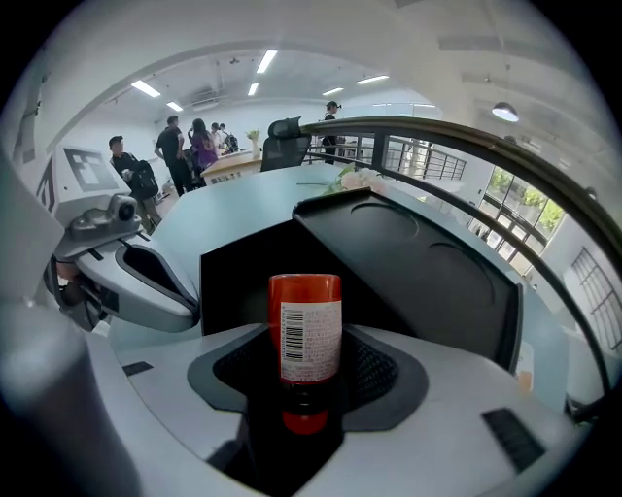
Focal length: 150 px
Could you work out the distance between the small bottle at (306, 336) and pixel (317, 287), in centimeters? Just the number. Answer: 3
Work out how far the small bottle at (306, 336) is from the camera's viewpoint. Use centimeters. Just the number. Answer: 7
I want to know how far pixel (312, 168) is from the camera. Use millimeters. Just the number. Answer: 673
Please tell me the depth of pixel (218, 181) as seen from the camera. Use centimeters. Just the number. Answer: 113
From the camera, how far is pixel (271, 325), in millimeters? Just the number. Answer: 81
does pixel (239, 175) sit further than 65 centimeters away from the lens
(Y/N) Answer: Y
